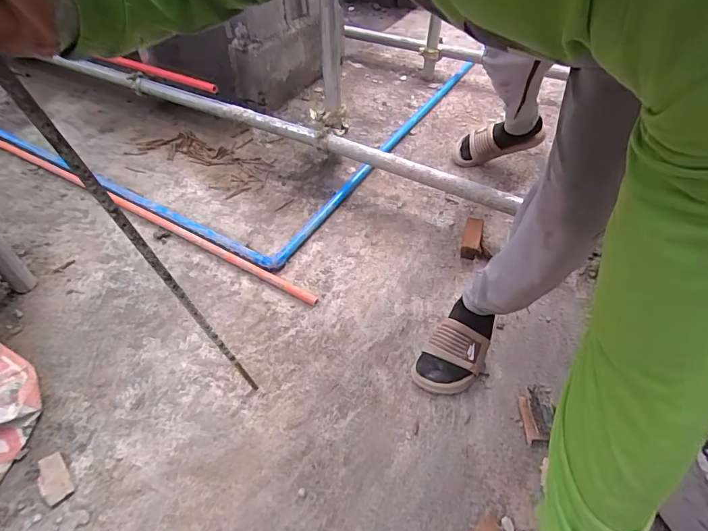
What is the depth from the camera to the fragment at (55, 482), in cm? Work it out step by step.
Opposite edges: (42, 458), (62, 501)
Physical size parallel to the image plane: about 7.8 cm
Size in pixels = sqrt((62 - 42)^2 + (501 - 458)^2) = 47 px
Focal length: about 420 px
Depth = focal length * physical size / size in pixels = 420 * 7.8 / 47 = 69.7 cm
